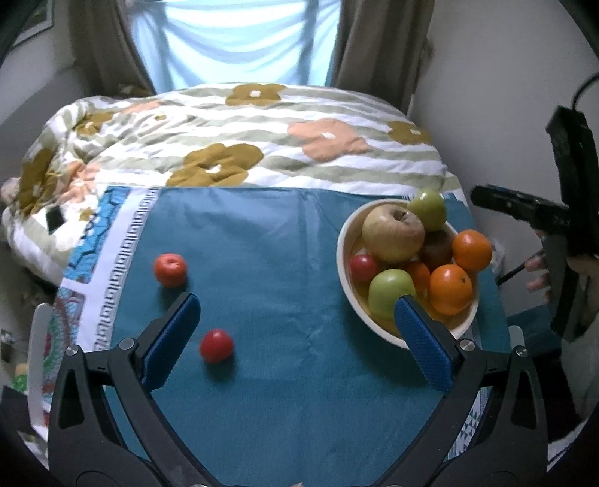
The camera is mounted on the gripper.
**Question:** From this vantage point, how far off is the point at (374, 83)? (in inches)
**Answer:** 44.7

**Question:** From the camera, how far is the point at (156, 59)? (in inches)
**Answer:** 37.9

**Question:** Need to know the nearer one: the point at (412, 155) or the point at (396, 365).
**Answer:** point at (396, 365)

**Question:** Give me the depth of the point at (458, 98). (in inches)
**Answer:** 29.6

